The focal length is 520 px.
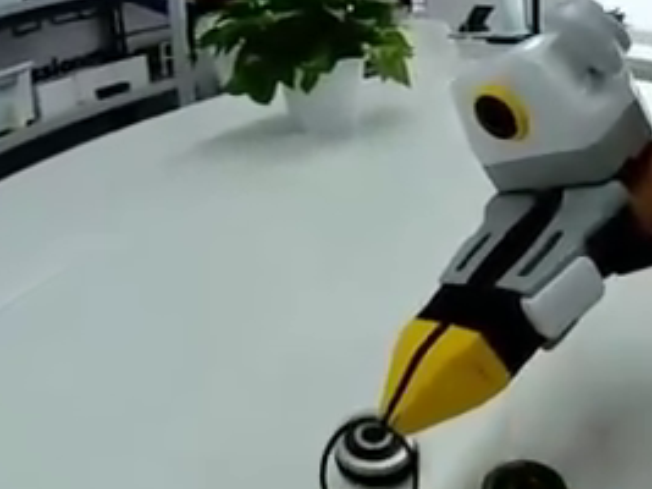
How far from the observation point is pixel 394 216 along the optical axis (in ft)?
1.773

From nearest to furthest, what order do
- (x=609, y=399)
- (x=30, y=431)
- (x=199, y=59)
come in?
(x=609, y=399) → (x=30, y=431) → (x=199, y=59)

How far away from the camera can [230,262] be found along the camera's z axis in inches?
19.04

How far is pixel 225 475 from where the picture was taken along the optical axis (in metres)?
0.257

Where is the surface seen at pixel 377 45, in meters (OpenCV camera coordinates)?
(0.077, -0.342, 0.842)

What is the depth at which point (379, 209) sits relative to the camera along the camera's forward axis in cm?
56.5

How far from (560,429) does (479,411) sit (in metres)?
0.048

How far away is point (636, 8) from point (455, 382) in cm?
548.5

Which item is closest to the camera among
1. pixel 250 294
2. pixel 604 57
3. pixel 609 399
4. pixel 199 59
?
pixel 604 57

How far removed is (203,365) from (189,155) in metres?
0.593

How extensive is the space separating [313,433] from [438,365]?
0.400 feet

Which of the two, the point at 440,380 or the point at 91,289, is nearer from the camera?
the point at 440,380

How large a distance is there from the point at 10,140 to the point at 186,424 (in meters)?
2.124

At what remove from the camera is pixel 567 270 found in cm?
17.6

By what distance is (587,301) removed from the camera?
17.8 centimetres

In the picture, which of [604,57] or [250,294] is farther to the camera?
[250,294]

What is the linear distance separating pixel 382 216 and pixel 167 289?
0.761ft

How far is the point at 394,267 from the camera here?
0.440m

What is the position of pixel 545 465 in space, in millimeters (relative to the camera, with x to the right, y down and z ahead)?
(102, 105, 214)

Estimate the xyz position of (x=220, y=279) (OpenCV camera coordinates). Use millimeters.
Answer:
(-93, 30, 453)

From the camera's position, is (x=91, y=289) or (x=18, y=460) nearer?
(x=18, y=460)

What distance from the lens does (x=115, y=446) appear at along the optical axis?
283mm

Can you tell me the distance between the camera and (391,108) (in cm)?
103.8
